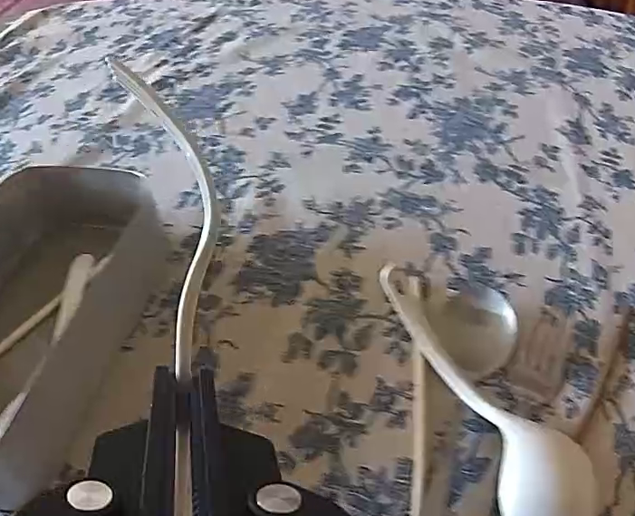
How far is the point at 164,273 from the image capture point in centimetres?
34.4

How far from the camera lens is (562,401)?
0.27m

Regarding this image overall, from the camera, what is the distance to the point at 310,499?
0.08m

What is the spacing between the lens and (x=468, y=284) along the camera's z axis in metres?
0.32

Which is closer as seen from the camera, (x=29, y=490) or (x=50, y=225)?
(x=29, y=490)

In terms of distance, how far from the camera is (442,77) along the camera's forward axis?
1.575 ft

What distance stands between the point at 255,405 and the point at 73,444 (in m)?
0.10

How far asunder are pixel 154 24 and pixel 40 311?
1.476 ft

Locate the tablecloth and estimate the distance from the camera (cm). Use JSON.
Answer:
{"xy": [457, 111], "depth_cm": 44.2}

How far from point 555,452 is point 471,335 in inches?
3.49

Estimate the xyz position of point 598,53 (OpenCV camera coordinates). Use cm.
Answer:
(30.5, -20.4, 50.4)

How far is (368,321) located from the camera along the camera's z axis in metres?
0.31

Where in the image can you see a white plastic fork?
(207,222)

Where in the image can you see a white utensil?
(72, 296)

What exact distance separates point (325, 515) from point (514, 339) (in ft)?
0.79

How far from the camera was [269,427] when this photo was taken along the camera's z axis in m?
0.27

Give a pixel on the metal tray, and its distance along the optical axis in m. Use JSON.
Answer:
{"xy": [41, 192], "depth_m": 0.356}

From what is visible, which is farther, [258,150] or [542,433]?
[258,150]

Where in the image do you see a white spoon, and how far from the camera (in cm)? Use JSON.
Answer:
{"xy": [538, 473], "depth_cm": 21.6}

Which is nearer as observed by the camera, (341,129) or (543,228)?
(543,228)

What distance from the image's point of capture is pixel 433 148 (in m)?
0.41

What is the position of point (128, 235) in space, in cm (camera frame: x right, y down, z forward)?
(-10.3, -1.2, 29.3)
